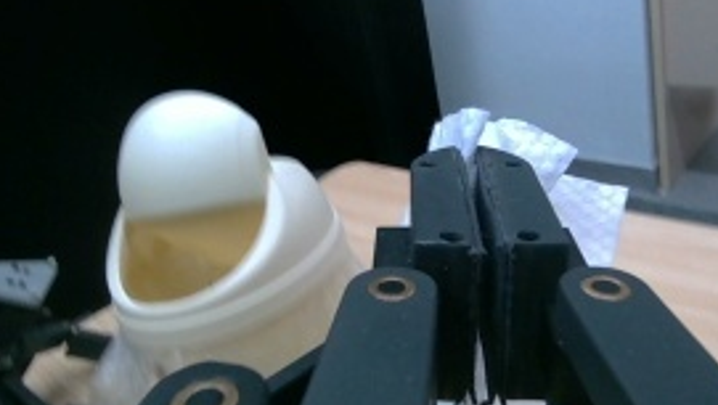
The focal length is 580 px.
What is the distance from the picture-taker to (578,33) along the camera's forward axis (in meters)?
1.506

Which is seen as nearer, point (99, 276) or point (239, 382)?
point (239, 382)

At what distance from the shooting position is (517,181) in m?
0.094

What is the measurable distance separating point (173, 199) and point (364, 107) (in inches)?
58.77

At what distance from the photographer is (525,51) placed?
5.419 feet

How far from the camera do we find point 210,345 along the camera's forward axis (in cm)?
30.0

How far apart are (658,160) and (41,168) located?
1559 millimetres

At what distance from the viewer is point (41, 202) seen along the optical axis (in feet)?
4.479

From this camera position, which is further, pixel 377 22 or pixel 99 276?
pixel 377 22

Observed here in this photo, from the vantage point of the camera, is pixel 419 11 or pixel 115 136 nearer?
pixel 115 136

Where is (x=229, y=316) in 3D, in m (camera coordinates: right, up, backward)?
(-0.062, -0.055, -0.293)

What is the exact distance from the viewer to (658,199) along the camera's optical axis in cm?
155.1

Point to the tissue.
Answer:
(578, 191)

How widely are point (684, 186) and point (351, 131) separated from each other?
3.343 ft

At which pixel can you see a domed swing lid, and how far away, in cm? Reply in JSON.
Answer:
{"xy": [186, 152], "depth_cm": 30.4}

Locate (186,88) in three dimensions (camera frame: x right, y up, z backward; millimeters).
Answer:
(-440, 296, -1518)

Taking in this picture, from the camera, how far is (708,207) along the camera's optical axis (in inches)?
57.27

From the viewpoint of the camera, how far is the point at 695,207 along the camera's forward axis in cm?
147.0

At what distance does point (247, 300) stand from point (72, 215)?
1277 millimetres
